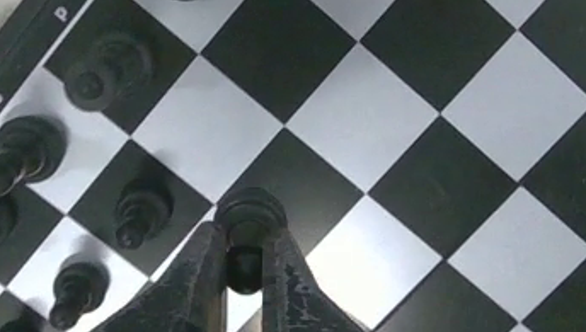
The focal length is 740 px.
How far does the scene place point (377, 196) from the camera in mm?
219

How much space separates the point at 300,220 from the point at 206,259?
10.5 cm

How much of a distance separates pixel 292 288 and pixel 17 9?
139 millimetres

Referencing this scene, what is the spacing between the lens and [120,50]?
19.9 cm

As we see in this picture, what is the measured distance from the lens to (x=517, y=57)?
0.682ft

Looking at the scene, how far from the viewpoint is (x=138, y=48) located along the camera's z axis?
0.199 meters

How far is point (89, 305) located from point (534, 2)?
0.157 meters

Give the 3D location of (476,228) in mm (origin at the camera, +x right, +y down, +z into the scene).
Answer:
(55, 19, 222)

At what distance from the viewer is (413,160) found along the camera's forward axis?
0.216 metres

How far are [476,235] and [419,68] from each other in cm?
5.4

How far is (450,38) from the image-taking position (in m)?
0.206

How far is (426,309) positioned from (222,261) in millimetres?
124

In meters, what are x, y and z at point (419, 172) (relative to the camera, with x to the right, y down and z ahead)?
(0.037, 0.002, 0.217)

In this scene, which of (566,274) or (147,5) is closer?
(147,5)

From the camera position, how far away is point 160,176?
0.708 ft

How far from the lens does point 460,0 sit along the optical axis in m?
0.203

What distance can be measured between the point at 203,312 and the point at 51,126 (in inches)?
5.17

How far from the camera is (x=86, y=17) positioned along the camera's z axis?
20.2cm

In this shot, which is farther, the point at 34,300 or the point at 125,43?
the point at 34,300

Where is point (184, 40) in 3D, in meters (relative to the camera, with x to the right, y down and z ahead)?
(-0.030, -0.035, 0.205)
